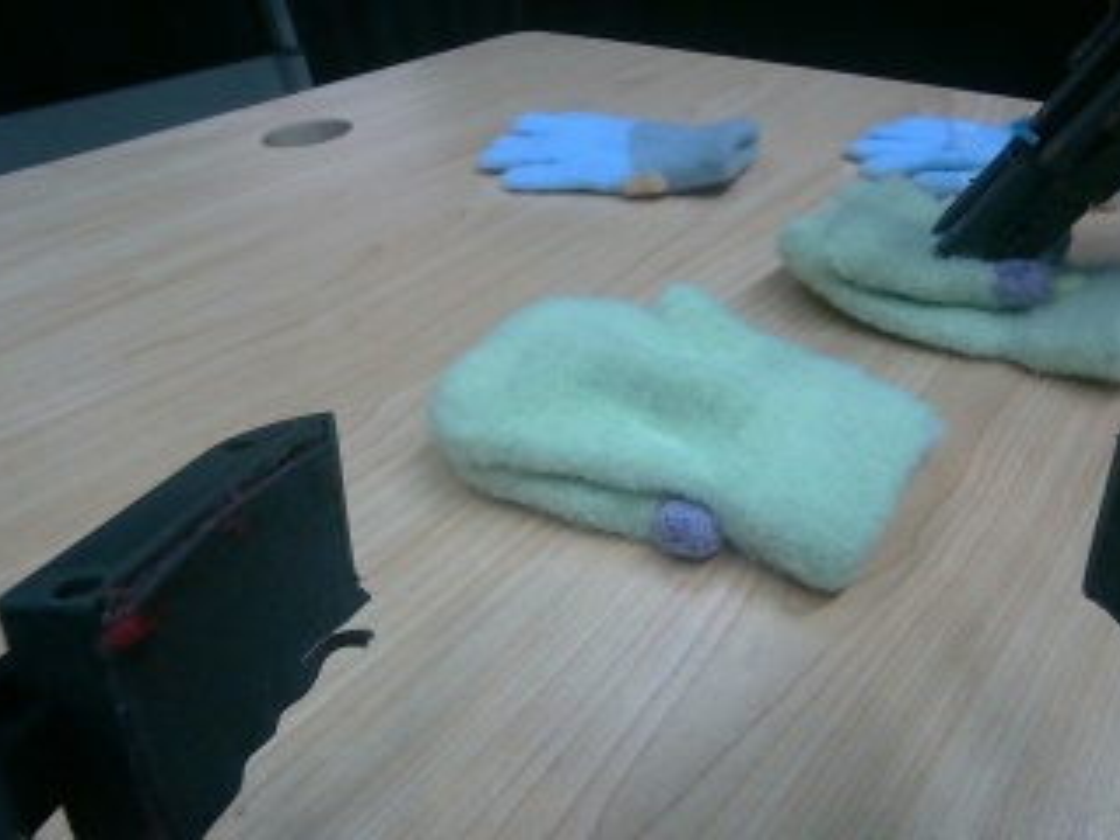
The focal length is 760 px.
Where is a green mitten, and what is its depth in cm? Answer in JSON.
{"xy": [649, 421], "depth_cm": 17.6}
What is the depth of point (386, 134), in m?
0.421
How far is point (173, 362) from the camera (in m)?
0.244
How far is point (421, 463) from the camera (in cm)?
19.8
